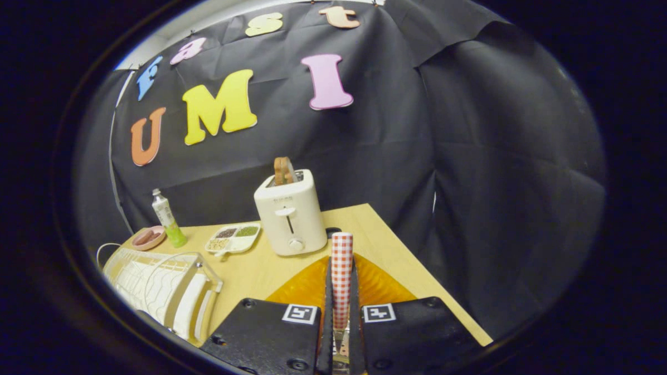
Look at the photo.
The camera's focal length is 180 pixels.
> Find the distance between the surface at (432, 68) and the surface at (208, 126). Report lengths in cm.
97cm
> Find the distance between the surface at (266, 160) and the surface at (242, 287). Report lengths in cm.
52cm
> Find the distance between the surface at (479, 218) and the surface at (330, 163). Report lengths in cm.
62cm
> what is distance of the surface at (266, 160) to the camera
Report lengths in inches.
25in
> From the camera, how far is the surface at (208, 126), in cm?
56cm
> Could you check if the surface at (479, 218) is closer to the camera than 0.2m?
no
